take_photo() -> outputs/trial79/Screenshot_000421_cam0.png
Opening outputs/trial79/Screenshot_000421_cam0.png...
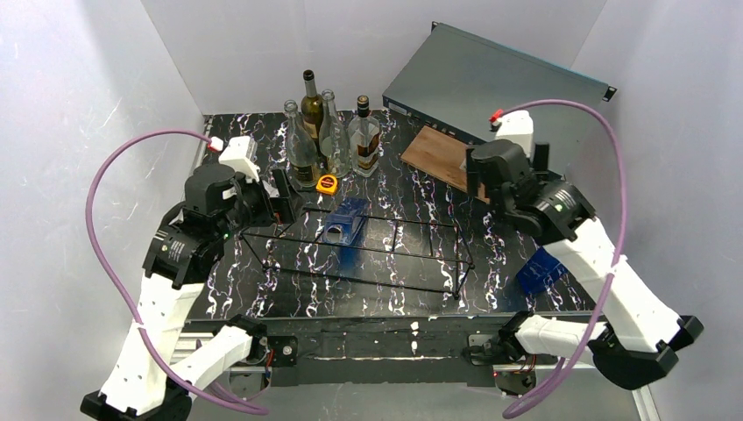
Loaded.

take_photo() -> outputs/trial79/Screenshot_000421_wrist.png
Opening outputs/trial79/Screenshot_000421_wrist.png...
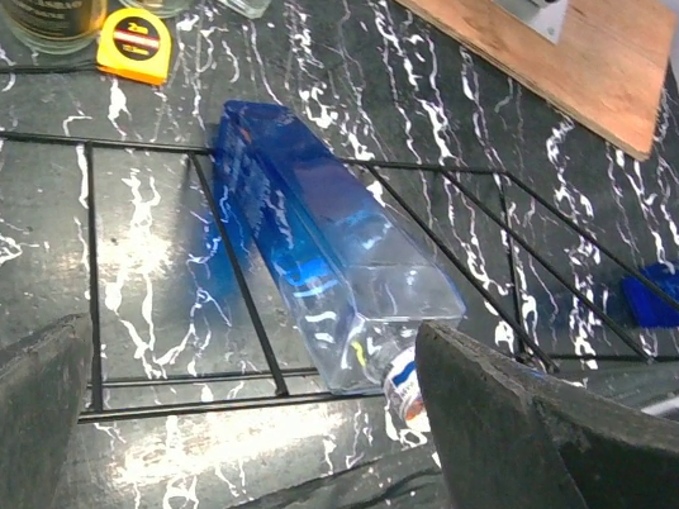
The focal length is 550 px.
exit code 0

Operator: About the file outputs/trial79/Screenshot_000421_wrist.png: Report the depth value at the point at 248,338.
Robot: 459 mm
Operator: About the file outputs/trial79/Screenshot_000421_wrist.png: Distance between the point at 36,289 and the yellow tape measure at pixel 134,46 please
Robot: 212 mm
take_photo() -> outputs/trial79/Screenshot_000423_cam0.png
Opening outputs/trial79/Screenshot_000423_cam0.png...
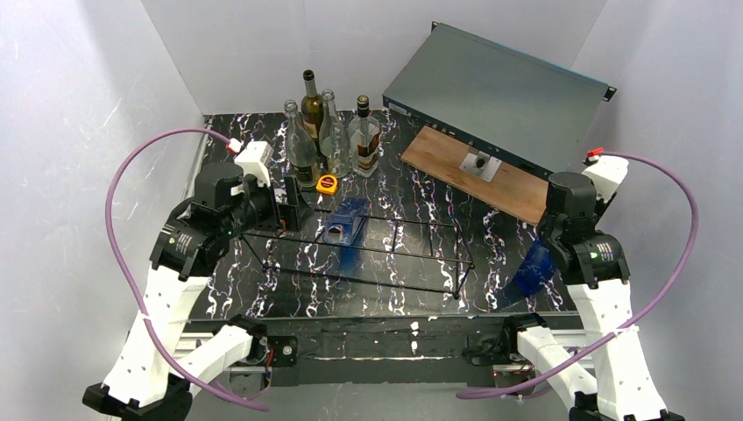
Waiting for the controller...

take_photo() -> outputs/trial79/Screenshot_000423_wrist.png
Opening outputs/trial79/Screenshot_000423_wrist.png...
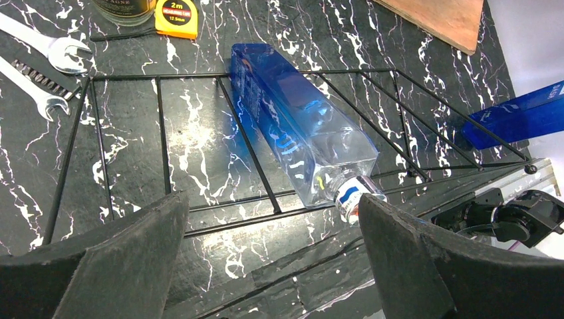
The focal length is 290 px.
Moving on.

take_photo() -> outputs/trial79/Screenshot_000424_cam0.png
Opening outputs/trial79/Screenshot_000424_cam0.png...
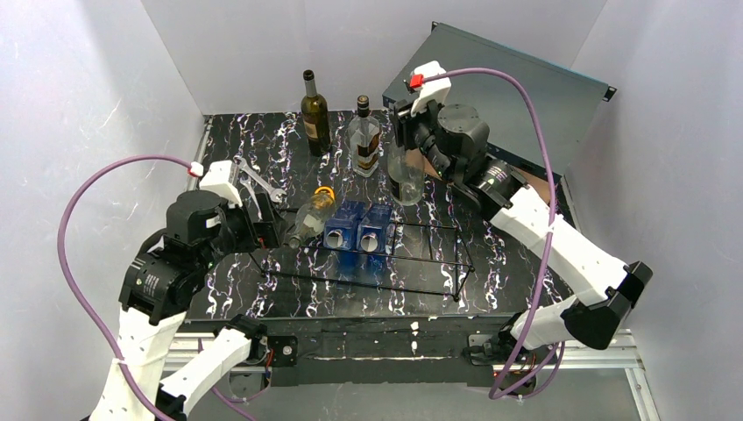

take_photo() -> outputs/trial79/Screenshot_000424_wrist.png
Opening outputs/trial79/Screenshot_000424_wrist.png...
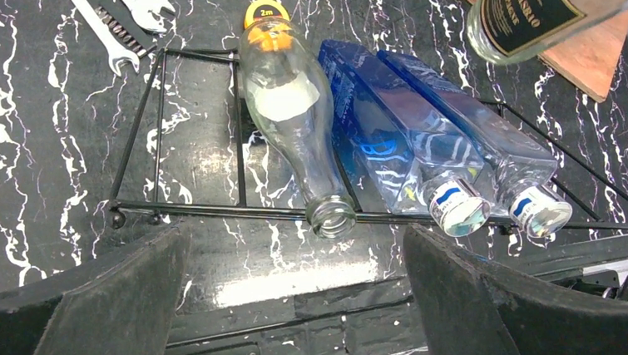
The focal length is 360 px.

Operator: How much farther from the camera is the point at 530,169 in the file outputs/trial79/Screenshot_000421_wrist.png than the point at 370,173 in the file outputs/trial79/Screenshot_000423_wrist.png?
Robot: 403 mm
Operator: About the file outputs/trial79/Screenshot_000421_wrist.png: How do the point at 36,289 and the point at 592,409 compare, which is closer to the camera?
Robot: the point at 592,409
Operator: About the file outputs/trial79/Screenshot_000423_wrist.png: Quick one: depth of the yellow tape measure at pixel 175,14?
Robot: 400 mm
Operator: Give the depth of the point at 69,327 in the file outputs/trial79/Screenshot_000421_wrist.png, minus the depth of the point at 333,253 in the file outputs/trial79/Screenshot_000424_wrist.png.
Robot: -342 mm
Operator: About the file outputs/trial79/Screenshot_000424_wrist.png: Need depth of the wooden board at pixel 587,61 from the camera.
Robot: 644 mm
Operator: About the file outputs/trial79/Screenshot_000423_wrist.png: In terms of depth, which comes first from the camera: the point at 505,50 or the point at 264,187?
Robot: the point at 264,187
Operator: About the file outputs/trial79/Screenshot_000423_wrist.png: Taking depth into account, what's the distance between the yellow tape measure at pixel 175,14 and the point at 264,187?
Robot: 280 mm
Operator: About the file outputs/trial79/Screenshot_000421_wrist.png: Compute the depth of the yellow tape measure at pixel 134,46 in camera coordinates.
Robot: 431 mm
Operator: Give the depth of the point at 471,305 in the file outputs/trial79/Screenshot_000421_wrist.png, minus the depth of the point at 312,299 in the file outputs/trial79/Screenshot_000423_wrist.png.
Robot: 111 mm
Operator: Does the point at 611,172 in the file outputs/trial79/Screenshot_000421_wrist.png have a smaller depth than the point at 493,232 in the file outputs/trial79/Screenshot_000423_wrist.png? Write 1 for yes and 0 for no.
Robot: 0
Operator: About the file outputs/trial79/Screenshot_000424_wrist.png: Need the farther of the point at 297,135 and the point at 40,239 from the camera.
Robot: the point at 40,239
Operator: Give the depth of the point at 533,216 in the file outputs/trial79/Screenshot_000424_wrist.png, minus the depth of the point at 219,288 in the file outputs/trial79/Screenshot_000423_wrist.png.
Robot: -163 mm
